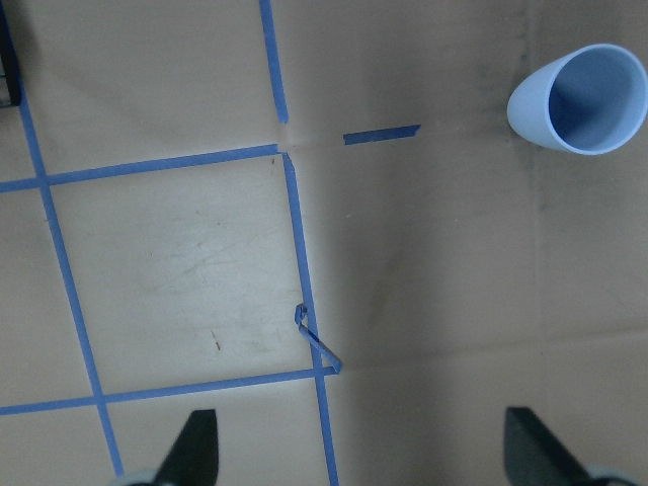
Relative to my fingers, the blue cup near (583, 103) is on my right.
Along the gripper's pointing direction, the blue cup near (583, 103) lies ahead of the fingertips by 26.6 centimetres.
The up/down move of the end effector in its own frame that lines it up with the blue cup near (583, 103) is 15.4 centimetres up.
